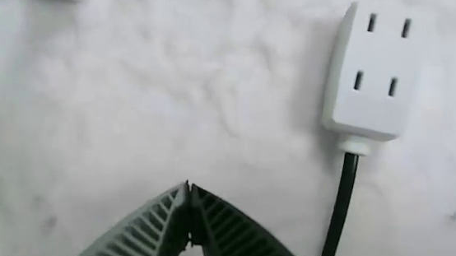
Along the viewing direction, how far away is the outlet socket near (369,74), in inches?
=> Around 4.7 in.
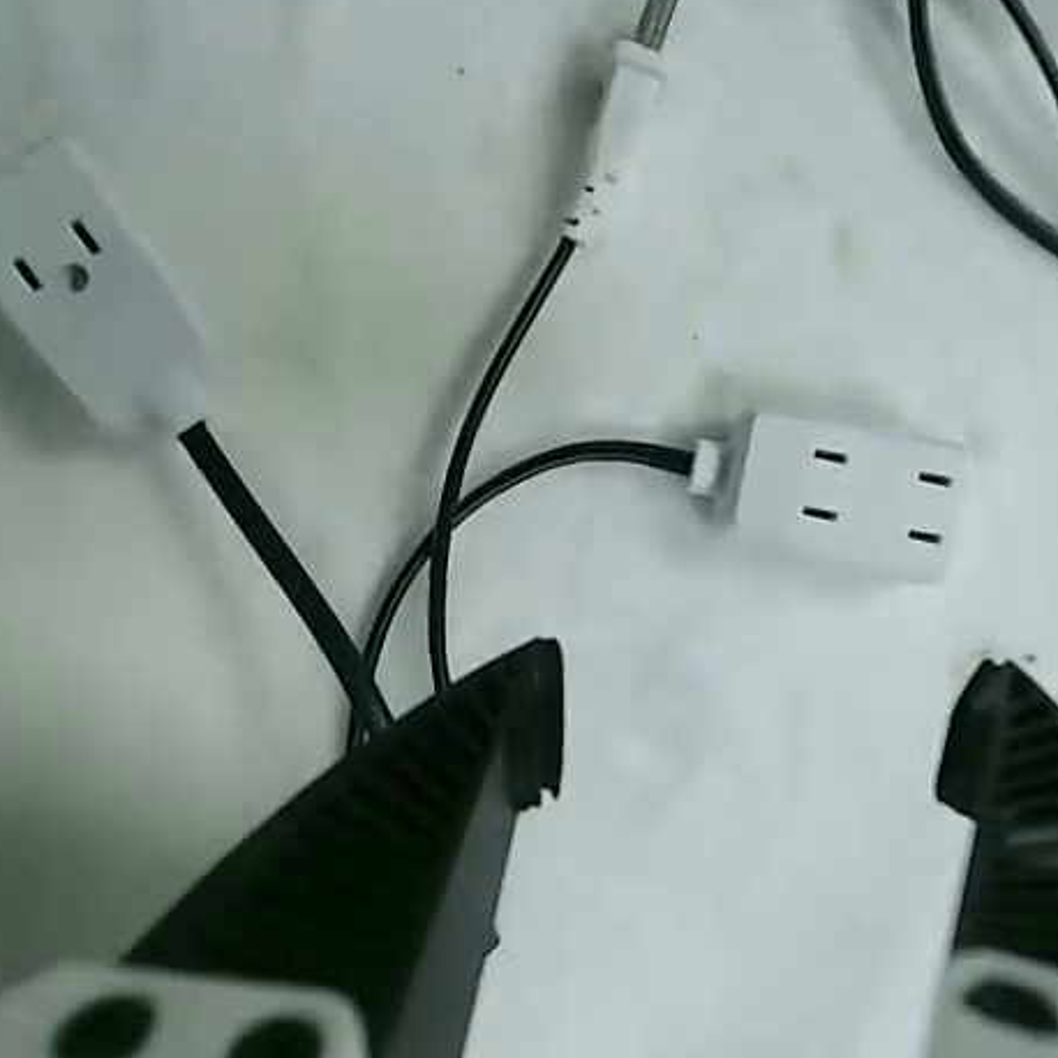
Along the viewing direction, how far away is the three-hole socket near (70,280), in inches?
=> Around 7.6 in.
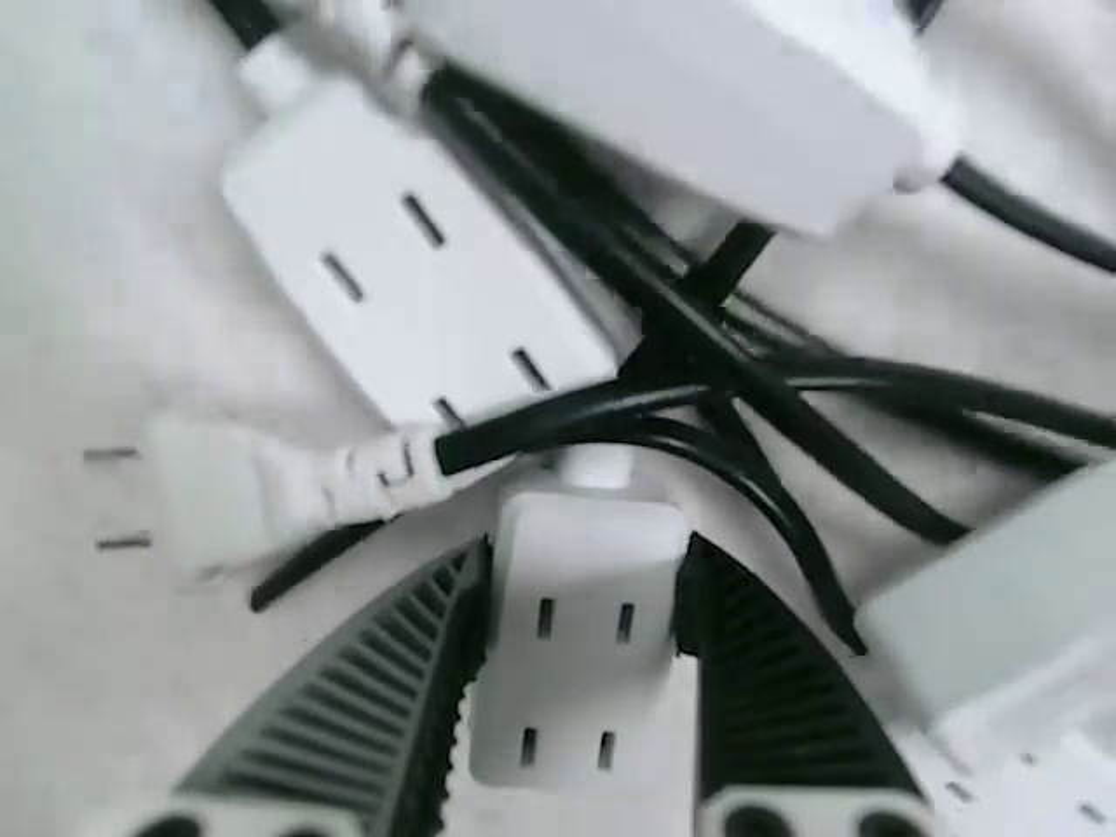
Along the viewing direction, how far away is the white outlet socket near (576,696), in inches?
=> Around 4.8 in.
